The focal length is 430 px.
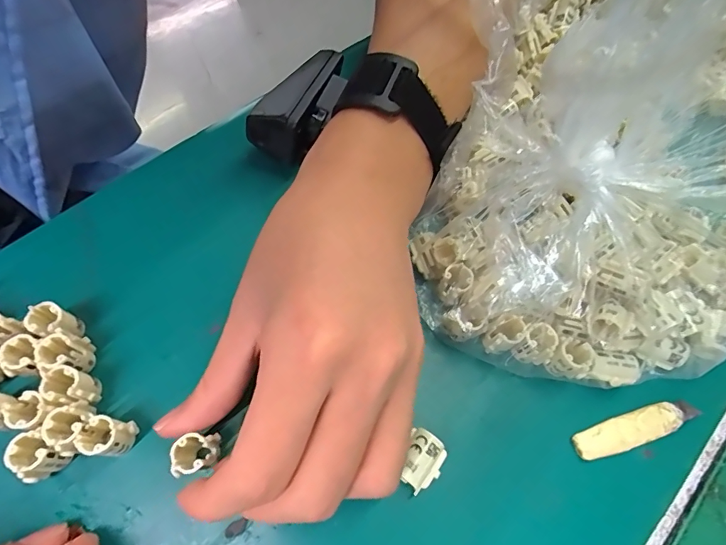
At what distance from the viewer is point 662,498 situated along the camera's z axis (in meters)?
0.185

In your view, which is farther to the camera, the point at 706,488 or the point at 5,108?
the point at 5,108

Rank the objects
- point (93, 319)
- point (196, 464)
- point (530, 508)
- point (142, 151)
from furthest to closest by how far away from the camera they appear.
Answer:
point (142, 151)
point (93, 319)
point (530, 508)
point (196, 464)

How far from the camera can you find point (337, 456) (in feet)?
0.462

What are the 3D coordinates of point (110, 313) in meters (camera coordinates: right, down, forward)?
(-0.123, 0.020, 0.209)

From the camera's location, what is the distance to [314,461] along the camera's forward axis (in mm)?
138

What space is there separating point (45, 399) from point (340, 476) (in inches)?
4.88

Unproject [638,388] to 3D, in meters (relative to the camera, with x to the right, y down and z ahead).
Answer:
(0.127, 0.053, 0.198)

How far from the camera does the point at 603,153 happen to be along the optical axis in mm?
164

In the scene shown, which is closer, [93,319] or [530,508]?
[530,508]

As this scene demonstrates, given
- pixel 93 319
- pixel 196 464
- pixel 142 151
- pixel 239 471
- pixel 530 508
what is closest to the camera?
pixel 239 471

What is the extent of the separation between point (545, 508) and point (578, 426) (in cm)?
3.9

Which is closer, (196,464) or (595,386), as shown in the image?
(196,464)

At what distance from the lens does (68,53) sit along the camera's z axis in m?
0.228

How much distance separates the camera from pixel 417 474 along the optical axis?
0.175 m

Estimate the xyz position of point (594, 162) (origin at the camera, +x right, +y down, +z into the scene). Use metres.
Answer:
(0.090, -0.043, 0.166)

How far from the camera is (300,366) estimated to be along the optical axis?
13.0cm

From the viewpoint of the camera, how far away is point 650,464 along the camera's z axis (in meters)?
0.189

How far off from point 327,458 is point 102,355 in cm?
12.7

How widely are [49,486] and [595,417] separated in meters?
0.238

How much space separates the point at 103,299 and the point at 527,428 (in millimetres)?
211

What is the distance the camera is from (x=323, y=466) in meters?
0.139

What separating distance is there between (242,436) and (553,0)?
324 mm
